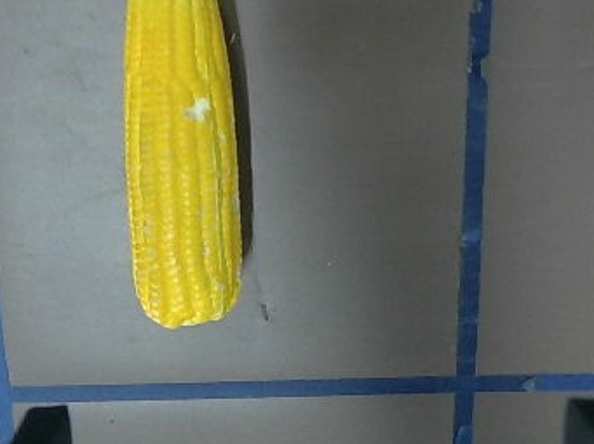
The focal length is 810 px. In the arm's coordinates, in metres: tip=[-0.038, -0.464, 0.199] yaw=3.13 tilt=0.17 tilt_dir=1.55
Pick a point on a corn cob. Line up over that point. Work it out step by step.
Corn cob: pixel (180, 126)
Going straight down, the gripper lands at: (275, 127)
Gap right in the picture ≈ -0.041 m
Gap up in the picture ≈ 0.011 m
Picture right, in the arm's axes = (cos(yaw), sin(yaw)) = (cos(3.13), sin(3.13)) = (-1.000, 0.012)
Picture up, in the arm's axes = (-sin(yaw), cos(yaw)) = (-0.012, -1.000)
Move = gap right · picture right + gap up · picture up = -0.041 · (-1.000, 0.012) + 0.011 · (-0.012, -1.000) = (0.041, -0.011) m
Target = tip + move = (-0.038, -0.464) + (0.041, -0.011) = (0.003, -0.475) m
Length of the move = √(0.041² + (-0.011)²) = 0.042 m
Lined up before the move (within 0.02 m)? 0.042 ≥ 0.02, so no
